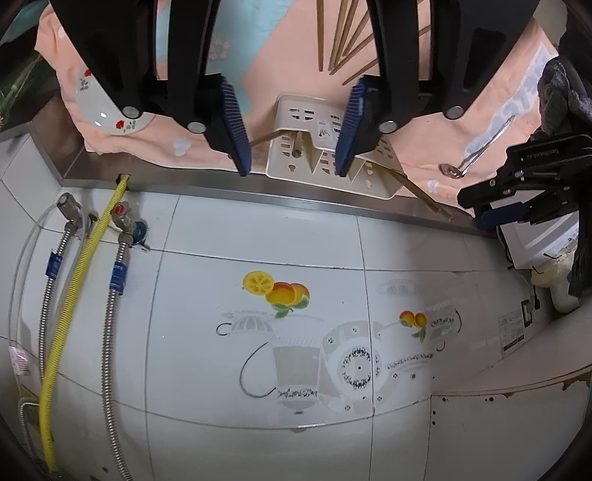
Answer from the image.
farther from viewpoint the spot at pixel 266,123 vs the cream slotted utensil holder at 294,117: spot at pixel 266,123
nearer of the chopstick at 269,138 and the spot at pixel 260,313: chopstick at 269,138
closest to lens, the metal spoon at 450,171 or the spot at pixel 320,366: spot at pixel 320,366
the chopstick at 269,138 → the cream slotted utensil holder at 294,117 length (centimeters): 7.8
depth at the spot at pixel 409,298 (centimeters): 37.5
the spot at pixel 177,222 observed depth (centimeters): 34.6
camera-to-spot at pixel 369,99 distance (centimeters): 6.7
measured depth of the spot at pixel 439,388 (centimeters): 30.0
